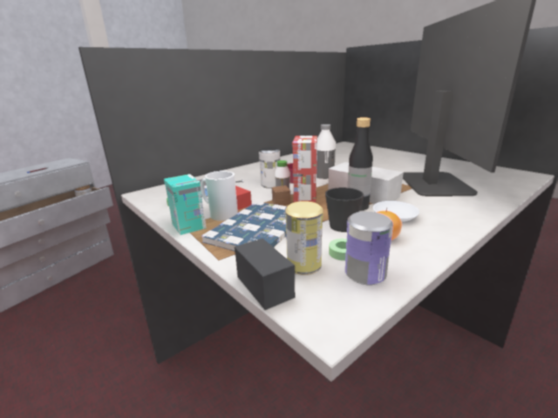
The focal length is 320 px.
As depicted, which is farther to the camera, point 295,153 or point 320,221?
point 295,153

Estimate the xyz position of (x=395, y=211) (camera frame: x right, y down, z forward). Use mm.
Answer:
(300, 6, 822)

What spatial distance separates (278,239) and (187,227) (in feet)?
0.725

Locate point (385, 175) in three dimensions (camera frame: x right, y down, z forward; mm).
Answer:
(289, -91, 864)

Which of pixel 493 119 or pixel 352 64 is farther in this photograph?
pixel 352 64

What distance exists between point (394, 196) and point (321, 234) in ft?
1.339

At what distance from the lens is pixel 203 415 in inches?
44.10

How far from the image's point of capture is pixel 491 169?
70.7cm

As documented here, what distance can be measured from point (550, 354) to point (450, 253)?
45.10 inches

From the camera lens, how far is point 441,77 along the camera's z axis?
953 millimetres

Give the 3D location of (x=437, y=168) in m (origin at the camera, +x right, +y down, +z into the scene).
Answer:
(0.479, -0.123, 0.966)

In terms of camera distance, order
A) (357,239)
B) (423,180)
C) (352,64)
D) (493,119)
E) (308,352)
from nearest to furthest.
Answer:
(308,352) < (357,239) < (493,119) < (423,180) < (352,64)

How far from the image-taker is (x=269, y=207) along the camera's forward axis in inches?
32.96

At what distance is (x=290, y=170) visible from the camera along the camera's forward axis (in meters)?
1.051

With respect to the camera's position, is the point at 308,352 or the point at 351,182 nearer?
the point at 308,352

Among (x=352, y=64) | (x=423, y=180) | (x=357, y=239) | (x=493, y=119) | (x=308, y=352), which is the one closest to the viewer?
(x=308, y=352)

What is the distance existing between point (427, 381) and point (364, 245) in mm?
1012

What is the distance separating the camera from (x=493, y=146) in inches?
27.43

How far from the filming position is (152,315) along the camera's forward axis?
124.2 centimetres

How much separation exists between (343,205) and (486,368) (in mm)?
1087

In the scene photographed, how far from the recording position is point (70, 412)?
114.8 centimetres

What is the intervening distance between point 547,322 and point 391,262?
140.2 cm

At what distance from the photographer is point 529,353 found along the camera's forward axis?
1315 mm
